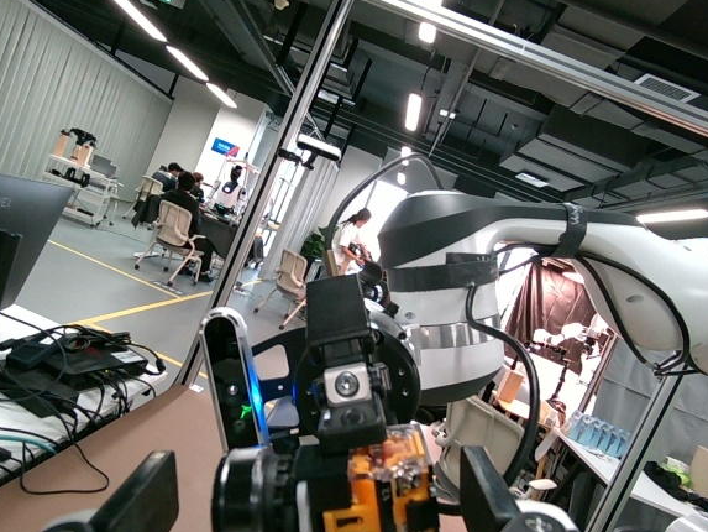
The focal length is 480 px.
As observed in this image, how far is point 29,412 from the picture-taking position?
87.6 cm

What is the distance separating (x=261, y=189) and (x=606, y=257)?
908 millimetres

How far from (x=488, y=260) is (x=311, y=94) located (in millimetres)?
924

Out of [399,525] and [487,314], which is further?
[487,314]

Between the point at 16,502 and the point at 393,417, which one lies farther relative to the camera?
the point at 16,502

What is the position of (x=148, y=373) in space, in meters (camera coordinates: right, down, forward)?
(-0.521, 0.272, 1.202)

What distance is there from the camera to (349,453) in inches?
6.36

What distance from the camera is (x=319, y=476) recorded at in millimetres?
155

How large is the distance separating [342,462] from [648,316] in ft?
1.366

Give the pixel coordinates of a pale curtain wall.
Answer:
(38, 98)

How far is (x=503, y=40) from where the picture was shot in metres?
1.142

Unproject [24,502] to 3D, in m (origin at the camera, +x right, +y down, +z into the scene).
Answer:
(-0.485, 0.348, 0.687)

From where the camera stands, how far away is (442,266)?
393 millimetres

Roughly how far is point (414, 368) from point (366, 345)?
64 millimetres

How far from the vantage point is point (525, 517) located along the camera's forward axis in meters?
0.106

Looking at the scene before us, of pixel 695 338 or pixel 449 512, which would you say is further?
pixel 695 338

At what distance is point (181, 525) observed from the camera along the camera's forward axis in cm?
78.1

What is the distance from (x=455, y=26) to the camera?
1152mm
